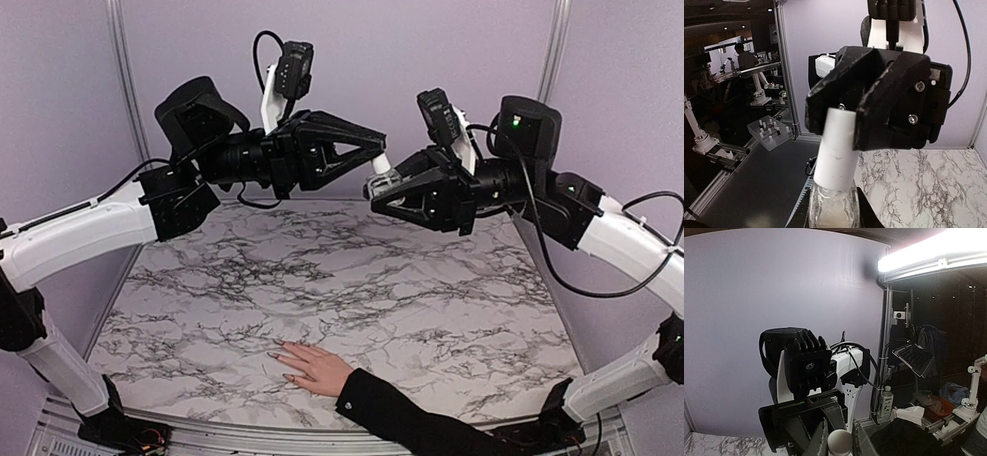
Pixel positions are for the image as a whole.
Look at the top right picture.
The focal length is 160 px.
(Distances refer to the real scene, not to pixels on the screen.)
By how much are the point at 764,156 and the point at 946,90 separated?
32.46 inches

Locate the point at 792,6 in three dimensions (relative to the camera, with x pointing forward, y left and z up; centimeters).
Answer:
(62.1, 17.7, 48.0)

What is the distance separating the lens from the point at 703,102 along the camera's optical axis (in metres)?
2.419

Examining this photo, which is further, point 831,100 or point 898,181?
point 898,181

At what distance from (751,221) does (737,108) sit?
10.915 ft

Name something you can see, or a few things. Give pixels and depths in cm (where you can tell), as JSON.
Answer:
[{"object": "glass bottle", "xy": [832, 209]}, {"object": "white cap", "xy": [835, 147], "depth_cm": 5.8}]

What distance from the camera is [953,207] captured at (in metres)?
0.401

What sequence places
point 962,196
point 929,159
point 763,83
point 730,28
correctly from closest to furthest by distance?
point 962,196
point 929,159
point 763,83
point 730,28

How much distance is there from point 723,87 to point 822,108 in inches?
141.86

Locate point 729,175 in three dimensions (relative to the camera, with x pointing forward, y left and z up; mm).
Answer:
(637, 484, -297)

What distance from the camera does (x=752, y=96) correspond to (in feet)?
4.448

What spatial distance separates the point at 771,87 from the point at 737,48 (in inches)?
100.41

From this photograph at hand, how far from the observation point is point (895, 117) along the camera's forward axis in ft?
0.337

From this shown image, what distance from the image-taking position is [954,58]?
559mm

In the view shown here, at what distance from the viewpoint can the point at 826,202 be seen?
6.1 cm

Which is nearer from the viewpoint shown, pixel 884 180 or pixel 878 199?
pixel 878 199

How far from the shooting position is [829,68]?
37.4 cm

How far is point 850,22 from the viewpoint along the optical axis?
1.991 ft
